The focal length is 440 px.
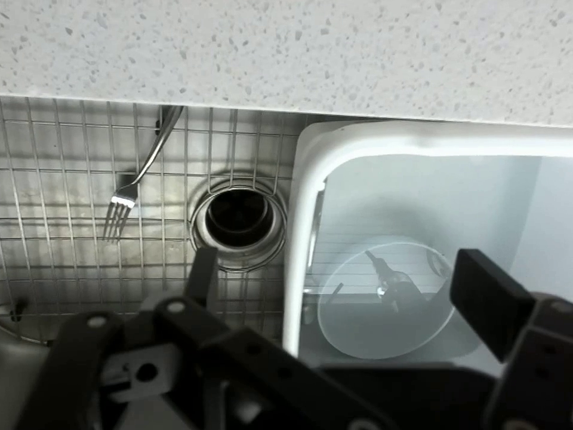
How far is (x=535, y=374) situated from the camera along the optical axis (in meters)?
0.089

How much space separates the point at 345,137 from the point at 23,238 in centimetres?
40.4

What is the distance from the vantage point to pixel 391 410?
0.085 metres

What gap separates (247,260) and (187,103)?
0.349m

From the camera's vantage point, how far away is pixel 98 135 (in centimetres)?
47.0

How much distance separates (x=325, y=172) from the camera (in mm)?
346

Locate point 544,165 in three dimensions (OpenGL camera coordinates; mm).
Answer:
(290, 56, -521)

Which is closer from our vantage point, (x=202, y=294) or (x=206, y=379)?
(x=206, y=379)

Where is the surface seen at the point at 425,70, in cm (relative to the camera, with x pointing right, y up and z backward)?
(8.6, 9.0, -28.1)

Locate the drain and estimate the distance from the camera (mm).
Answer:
[238,218], 567 mm

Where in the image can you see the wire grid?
(70, 239)

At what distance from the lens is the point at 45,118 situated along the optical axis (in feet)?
1.483

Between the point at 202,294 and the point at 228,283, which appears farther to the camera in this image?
the point at 228,283

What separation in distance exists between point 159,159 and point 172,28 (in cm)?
27.2

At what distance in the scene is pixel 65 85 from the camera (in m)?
0.241

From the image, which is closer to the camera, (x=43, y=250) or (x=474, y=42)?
(x=474, y=42)

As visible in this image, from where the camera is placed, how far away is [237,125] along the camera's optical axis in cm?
50.0

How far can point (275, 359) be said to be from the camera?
0.089 meters

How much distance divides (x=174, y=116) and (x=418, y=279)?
381mm
